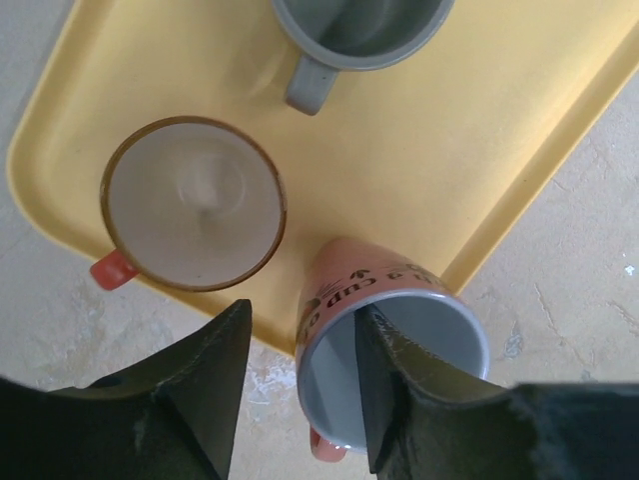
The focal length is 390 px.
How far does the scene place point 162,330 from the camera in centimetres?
21.6

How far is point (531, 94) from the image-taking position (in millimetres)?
198

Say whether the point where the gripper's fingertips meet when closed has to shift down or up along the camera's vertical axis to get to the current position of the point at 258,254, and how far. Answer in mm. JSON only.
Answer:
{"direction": "up", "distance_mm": 21}

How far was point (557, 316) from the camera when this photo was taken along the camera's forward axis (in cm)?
24.9

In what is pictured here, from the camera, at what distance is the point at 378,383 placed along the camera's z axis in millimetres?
93

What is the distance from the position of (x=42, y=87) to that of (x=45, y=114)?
0.039 feet

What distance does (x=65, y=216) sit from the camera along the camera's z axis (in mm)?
185

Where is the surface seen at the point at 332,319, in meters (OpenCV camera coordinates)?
(0.003, 0.025, 0.126)

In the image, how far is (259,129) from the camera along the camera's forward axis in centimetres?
18.6

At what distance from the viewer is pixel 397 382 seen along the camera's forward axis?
0.074 metres

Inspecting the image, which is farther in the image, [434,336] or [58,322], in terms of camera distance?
[58,322]

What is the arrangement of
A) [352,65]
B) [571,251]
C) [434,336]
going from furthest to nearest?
[571,251] > [434,336] > [352,65]

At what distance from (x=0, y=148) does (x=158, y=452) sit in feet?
0.601

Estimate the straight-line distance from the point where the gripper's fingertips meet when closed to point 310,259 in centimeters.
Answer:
6.5

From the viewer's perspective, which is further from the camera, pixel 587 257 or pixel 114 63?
pixel 587 257

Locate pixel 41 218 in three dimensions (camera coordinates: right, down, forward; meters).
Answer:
(-0.131, -0.012, 0.178)

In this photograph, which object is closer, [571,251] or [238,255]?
[238,255]

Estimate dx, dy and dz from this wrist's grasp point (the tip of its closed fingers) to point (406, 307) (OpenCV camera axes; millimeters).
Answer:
(45, 4, 26)

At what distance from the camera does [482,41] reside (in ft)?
0.612

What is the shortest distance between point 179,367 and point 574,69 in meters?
0.228

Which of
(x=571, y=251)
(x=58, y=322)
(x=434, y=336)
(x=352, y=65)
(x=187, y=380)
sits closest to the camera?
(x=187, y=380)

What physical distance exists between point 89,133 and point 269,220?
0.327 ft

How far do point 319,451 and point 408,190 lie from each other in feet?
0.437

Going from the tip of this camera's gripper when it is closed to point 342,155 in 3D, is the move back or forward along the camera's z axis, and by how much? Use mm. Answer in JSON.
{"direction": "forward", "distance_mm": 47}

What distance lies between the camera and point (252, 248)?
151mm

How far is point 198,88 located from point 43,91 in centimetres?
6.3

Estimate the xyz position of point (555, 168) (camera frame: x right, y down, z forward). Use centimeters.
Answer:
(12.0, -3.9, 19.9)
